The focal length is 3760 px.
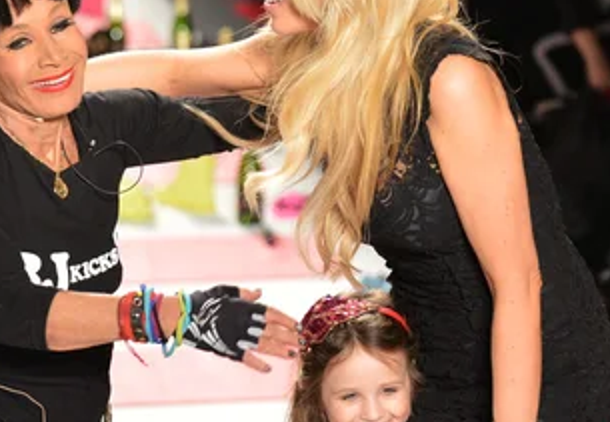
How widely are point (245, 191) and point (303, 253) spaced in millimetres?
255

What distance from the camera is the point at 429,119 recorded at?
4.69 m

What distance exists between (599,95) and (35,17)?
5918 millimetres

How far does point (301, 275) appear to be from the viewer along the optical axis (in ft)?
36.5

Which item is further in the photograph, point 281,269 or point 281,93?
point 281,269

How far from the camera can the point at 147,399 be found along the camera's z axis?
9487 millimetres

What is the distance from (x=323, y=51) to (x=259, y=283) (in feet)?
20.2

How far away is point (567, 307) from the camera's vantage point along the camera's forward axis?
4959mm

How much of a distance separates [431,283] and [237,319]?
1.88 feet

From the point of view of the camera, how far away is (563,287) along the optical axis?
495cm

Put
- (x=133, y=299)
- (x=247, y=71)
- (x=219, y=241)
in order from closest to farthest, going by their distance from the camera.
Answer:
(x=133, y=299) < (x=247, y=71) < (x=219, y=241)

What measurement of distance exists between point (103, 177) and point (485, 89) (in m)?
0.65

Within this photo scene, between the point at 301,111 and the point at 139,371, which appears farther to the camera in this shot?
the point at 139,371

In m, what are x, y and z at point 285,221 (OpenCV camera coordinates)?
(-0.06, 0.03, 12.06)

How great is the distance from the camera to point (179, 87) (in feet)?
18.2

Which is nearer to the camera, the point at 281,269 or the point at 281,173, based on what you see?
the point at 281,173

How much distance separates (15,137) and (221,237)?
22.6 feet

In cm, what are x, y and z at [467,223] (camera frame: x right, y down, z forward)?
(20, 1, 470)

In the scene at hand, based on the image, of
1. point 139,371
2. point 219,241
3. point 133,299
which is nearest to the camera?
point 133,299

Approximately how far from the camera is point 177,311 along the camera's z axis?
14.7 feet

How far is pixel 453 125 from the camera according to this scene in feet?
15.2

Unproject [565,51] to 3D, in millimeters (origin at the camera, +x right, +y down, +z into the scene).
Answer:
(834, -513, 12073)

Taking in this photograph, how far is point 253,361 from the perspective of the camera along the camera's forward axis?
453 centimetres
